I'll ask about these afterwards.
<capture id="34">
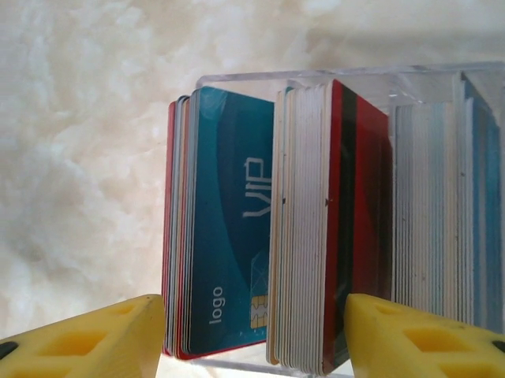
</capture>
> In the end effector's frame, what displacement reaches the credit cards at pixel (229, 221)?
left: 1 centimetre, up: 2 centimetres, forward: 2 centimetres
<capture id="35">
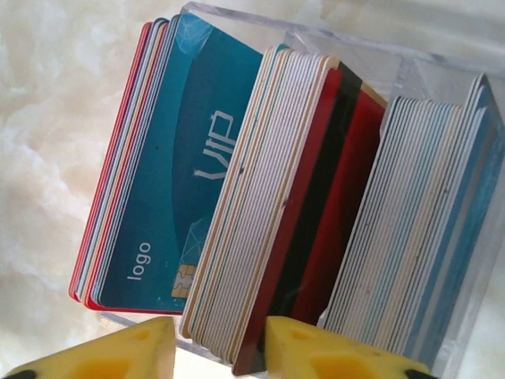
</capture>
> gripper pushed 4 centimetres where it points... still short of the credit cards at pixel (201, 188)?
nope
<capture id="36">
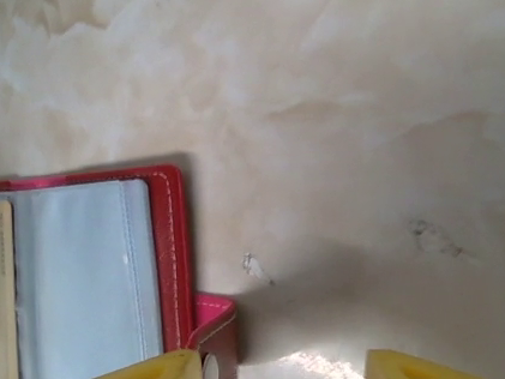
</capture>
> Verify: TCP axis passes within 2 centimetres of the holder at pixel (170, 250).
nope
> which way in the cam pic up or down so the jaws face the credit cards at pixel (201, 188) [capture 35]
up
